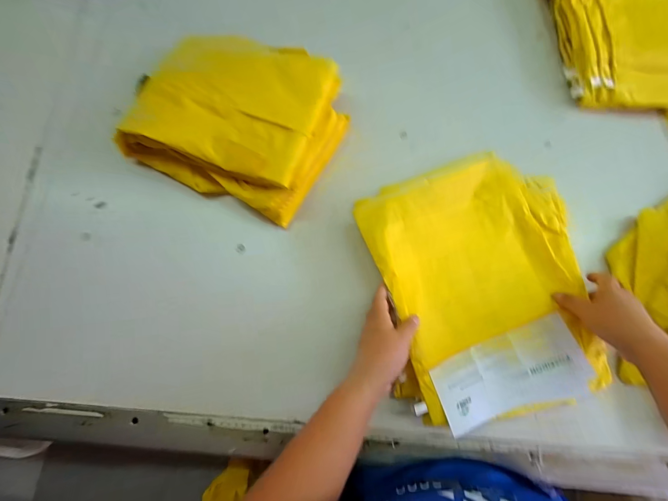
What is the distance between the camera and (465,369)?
415mm

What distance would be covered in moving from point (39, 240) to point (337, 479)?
583 mm

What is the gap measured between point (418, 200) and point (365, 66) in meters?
0.30

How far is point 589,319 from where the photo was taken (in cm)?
38.3

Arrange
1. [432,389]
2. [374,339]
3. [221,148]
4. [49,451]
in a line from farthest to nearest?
[49,451], [221,148], [432,389], [374,339]

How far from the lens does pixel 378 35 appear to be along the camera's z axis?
572 millimetres

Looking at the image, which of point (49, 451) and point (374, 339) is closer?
point (374, 339)

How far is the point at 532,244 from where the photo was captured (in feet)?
1.50

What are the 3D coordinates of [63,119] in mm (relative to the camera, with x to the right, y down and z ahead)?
(-466, -226, 531)

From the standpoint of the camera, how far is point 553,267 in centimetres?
44.8

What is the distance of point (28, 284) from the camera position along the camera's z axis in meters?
0.51

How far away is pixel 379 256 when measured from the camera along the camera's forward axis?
0.43 meters

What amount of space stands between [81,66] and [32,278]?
0.39 metres

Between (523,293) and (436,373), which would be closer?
(436,373)

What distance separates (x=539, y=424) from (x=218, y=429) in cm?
45.1

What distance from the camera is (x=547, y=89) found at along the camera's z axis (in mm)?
528

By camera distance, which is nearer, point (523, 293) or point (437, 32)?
point (523, 293)

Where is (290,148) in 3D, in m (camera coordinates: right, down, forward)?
(-0.061, -0.143, 0.431)

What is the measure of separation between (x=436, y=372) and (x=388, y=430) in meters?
0.11

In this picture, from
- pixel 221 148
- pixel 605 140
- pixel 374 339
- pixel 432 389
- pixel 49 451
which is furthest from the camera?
pixel 49 451

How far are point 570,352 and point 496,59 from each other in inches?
19.22

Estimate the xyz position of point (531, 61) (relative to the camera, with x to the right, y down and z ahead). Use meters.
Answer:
(0.349, -0.334, 0.544)

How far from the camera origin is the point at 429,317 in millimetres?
423
